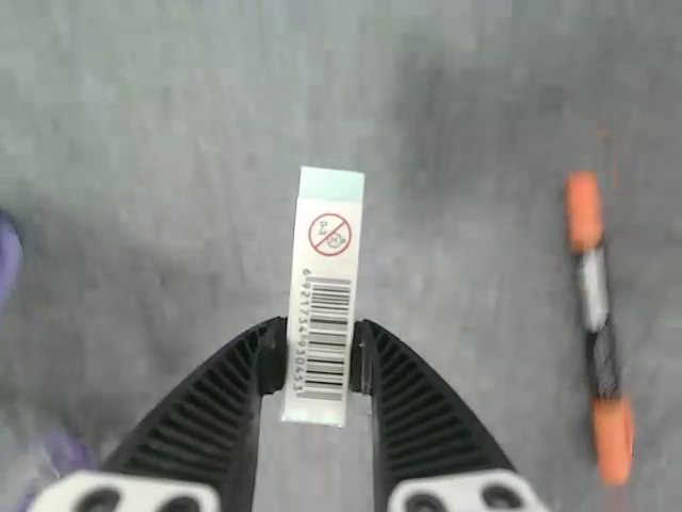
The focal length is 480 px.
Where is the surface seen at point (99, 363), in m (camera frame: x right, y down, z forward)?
(-0.109, 0.046, 0.208)

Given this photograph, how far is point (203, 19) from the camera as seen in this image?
0.583 ft

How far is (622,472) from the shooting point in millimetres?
208

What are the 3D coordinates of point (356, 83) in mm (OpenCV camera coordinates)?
(2, -65, 181)

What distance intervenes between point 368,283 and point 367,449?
79 mm

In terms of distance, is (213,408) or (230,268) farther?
(230,268)

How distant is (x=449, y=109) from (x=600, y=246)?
80 millimetres

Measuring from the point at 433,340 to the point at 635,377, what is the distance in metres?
0.089

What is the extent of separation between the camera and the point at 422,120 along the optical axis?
18.4cm

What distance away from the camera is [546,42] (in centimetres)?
17.8

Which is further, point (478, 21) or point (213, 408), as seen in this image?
point (478, 21)

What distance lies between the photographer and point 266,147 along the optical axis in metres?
0.187

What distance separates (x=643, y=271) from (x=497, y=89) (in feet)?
0.311

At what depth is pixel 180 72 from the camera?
181 mm

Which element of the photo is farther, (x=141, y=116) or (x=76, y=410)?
(x=76, y=410)

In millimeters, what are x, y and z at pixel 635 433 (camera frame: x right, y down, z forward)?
(126, 79, 214)

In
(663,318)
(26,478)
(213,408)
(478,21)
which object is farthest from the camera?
(26,478)

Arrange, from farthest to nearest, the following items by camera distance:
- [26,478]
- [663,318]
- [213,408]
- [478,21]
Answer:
1. [26,478]
2. [663,318]
3. [478,21]
4. [213,408]

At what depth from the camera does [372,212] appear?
19.1 cm

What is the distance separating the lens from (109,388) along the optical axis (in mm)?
211

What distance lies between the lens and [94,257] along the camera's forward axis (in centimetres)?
19.7

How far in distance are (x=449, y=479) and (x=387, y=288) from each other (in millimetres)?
125

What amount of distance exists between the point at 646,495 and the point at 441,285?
14.3 cm
